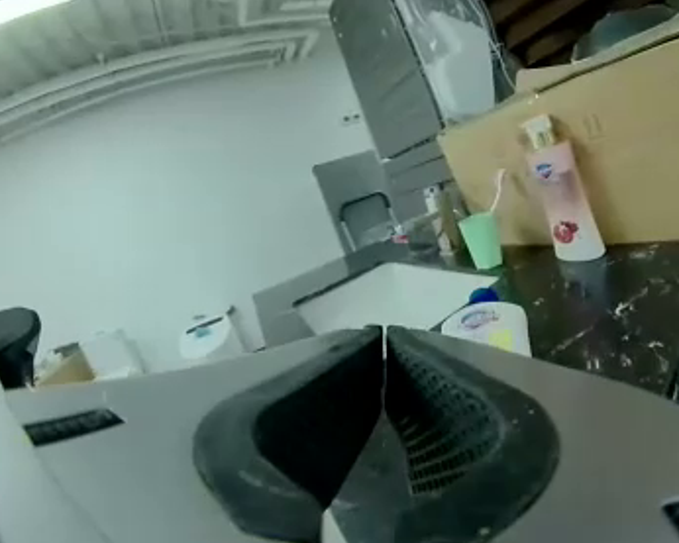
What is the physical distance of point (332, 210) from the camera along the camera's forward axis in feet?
8.572

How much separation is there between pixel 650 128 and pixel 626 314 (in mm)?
226

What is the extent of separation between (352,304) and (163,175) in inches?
93.11

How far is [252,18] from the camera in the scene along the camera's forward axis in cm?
170.4

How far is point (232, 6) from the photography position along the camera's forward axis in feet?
5.476

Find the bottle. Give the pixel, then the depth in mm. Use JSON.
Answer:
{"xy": [501, 320], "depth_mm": 278}

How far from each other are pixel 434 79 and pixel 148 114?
8.237ft

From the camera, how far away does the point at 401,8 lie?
76.7 centimetres

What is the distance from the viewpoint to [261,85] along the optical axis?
2421 millimetres

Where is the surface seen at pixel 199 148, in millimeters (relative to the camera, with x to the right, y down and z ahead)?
(-1261, -1004, 2350)

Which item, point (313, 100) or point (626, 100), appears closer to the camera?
point (626, 100)

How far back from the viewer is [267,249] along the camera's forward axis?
265.0cm

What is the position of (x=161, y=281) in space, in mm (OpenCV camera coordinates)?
(-1465, 142, 2391)

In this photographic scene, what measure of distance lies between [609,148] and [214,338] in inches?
92.83

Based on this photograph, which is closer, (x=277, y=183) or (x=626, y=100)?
(x=626, y=100)

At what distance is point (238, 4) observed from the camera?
1.567 metres

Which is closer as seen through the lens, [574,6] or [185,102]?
[574,6]

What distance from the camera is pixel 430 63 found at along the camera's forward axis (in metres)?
0.826
